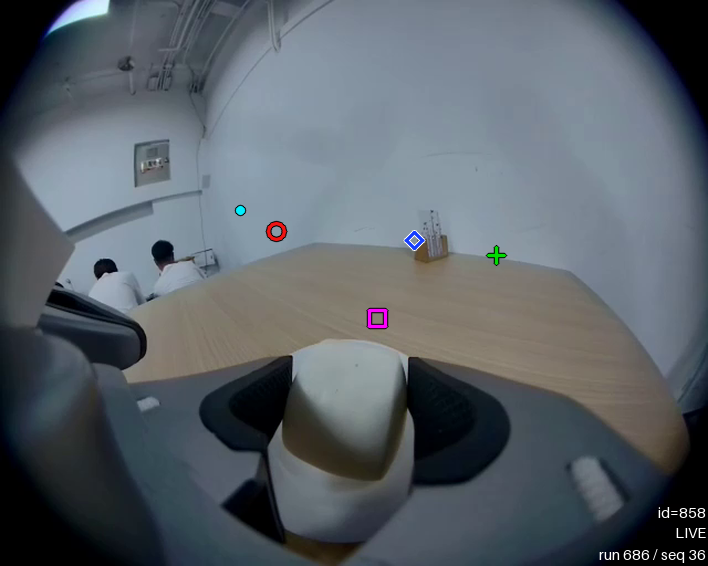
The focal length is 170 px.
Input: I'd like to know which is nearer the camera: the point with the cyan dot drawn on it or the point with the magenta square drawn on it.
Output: The point with the magenta square drawn on it.
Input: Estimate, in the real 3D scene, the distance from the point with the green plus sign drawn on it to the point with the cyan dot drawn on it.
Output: Approximately 1551 mm.
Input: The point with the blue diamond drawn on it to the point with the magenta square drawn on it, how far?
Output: Approximately 377 mm.
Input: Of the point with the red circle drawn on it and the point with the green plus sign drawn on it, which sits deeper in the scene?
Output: The point with the red circle drawn on it.
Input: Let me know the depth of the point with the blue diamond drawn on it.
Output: Approximately 513 mm.
